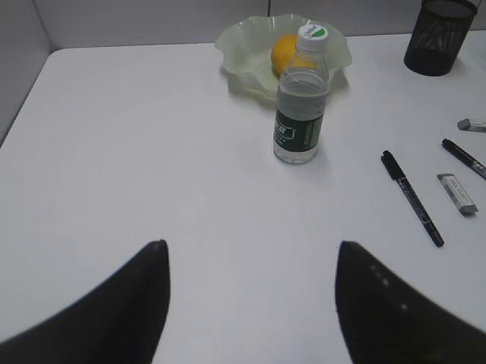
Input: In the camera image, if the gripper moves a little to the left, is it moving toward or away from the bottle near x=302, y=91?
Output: Away from
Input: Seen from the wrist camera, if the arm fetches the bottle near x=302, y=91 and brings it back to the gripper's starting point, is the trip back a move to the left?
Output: Yes
